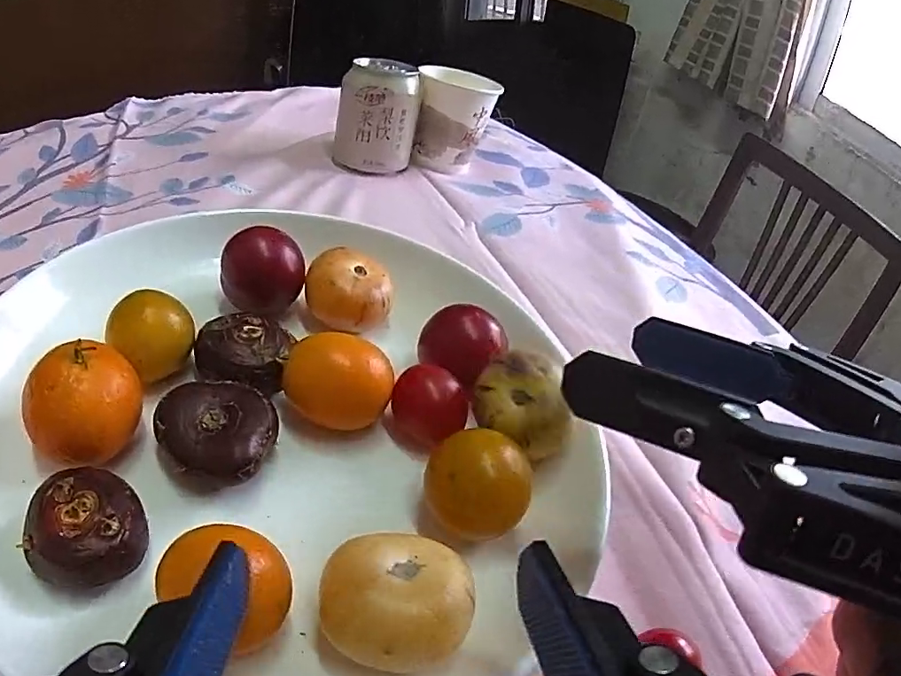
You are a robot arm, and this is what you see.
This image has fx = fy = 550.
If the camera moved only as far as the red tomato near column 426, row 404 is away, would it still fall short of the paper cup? yes
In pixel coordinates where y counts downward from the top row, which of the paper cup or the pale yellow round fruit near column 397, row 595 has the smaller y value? the paper cup
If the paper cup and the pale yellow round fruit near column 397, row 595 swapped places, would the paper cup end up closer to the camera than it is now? yes
